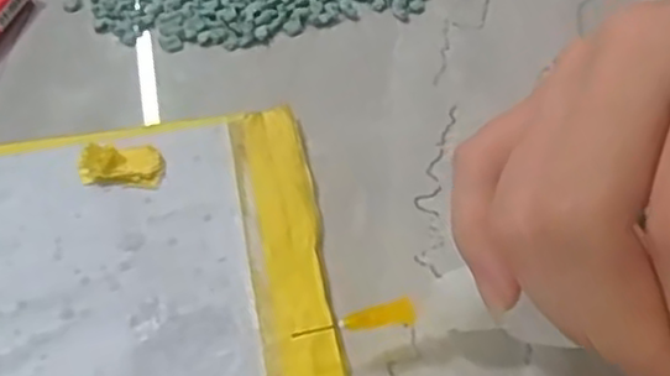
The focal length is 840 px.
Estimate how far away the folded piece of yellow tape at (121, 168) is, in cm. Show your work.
Endpoints: (77, 164), (165, 167)
Physical span ≈ 2.6 cm
Apparent span = √((165 − 77)² + (167 − 164)²) = 88 px
Depth = focal length × physical span / apparent span = 840 × 2.6 / 88 = 24.8 cm
